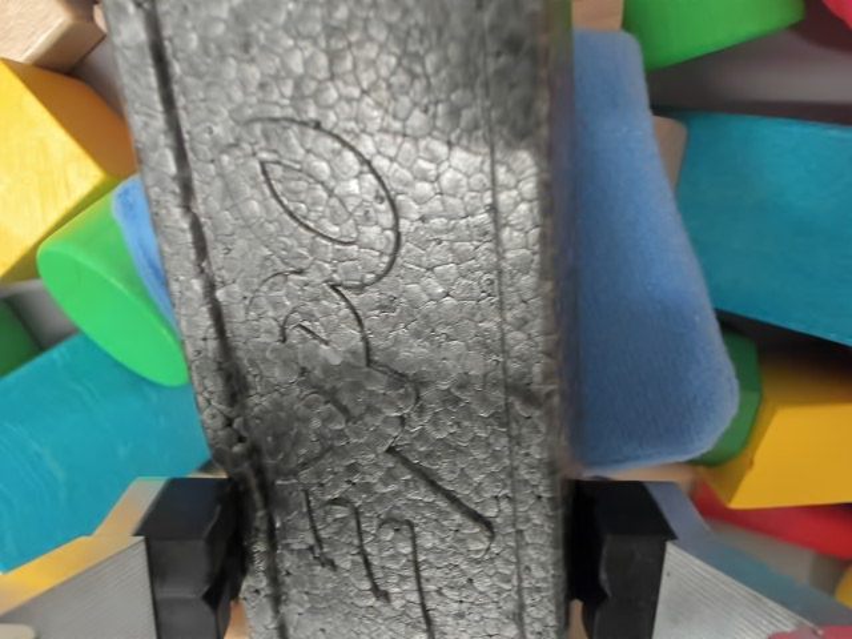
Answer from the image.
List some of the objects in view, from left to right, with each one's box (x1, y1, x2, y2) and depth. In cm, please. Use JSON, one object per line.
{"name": "yellow wooden block", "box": [0, 60, 134, 282], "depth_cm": 15.0}
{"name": "natural wood block", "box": [0, 0, 104, 72], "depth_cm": 15.5}
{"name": "teal wooden block", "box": [0, 335, 209, 571], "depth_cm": 16.1}
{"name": "green wooden block", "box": [0, 301, 39, 375], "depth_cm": 19.0}
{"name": "blue sponge", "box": [112, 176, 176, 325], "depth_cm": 12.3}
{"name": "blue sponge", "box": [571, 31, 739, 473], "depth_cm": 10.9}
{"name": "natural wood block", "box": [607, 463, 698, 494], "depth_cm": 19.1}
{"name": "natural wood block", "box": [652, 116, 687, 189], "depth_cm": 15.0}
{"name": "teal wooden block", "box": [676, 113, 852, 345], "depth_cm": 15.0}
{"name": "green wooden block", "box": [694, 333, 761, 466], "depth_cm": 16.3}
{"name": "red wooden block", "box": [694, 483, 852, 559], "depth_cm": 20.1}
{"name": "yellow wooden block", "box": [703, 349, 852, 509], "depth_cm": 16.4}

